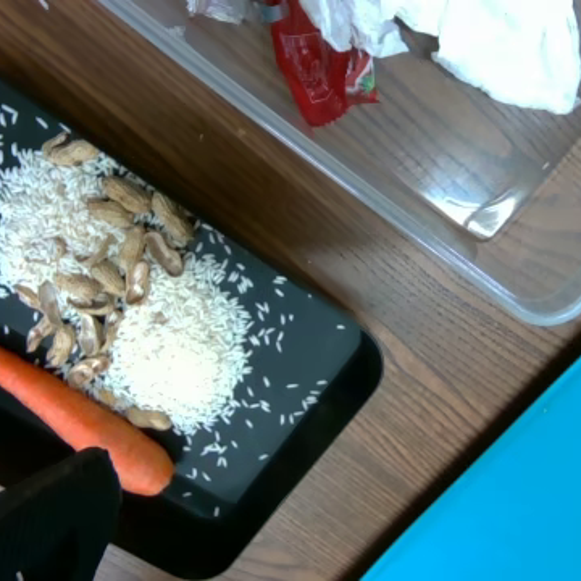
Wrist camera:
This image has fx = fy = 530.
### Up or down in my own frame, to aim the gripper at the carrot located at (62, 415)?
In the gripper's frame, the vertical direction toward the carrot located at (62, 415) is down.

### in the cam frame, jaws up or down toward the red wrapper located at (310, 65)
Shift up.

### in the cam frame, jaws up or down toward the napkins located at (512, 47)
Shift up.

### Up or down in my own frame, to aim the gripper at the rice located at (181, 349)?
To aim directly at the rice located at (181, 349), the end effector must shift, in its own frame, down.

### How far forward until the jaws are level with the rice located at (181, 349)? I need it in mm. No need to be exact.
Close to 182 mm.

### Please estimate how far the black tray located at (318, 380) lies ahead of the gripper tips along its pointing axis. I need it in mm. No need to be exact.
It's 186 mm.

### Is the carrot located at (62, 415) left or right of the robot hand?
Left, judging by the image.

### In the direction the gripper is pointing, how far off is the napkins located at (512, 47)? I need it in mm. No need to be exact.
About 208 mm, forward only.

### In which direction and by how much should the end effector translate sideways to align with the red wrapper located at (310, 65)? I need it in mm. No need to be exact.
Maybe 25 mm left.

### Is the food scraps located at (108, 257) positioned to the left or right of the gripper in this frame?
The food scraps located at (108, 257)? left.

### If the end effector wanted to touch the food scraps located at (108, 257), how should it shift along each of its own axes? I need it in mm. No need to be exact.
You'd move 138 mm left, 34 mm down and 188 mm forward.

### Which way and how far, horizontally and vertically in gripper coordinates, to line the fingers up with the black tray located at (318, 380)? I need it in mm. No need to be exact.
In gripper coordinates, pointing the fingers straight at the black tray located at (318, 380) calls for a shift of 29 mm left and 112 mm down.

